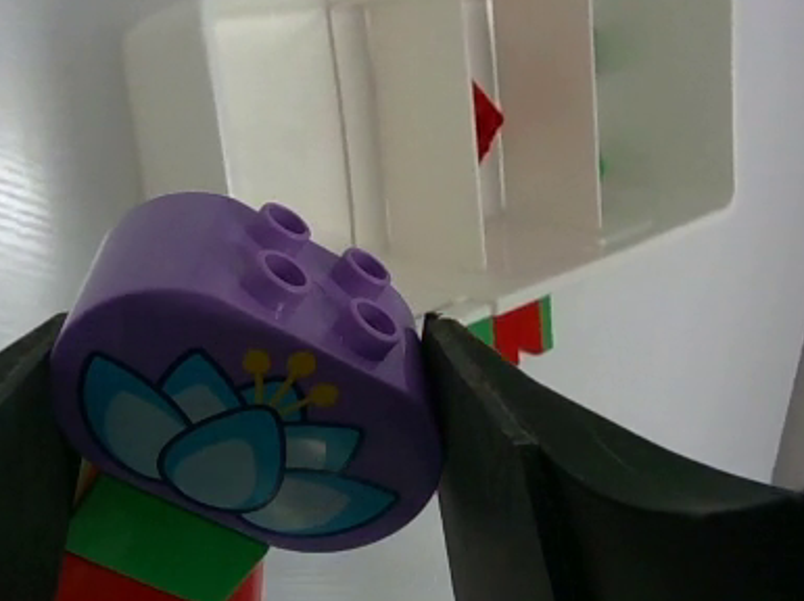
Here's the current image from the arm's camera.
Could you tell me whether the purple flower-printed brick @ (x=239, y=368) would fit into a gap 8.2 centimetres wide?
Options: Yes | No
Yes
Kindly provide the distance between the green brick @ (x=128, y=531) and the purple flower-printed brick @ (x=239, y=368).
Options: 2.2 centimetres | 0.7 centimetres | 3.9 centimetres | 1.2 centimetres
3.9 centimetres
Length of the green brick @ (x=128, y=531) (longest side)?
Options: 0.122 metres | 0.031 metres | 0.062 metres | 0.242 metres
0.031 metres
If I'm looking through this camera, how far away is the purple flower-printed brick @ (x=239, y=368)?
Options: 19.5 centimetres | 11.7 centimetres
11.7 centimetres
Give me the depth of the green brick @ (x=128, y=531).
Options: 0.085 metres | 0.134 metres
0.134 metres
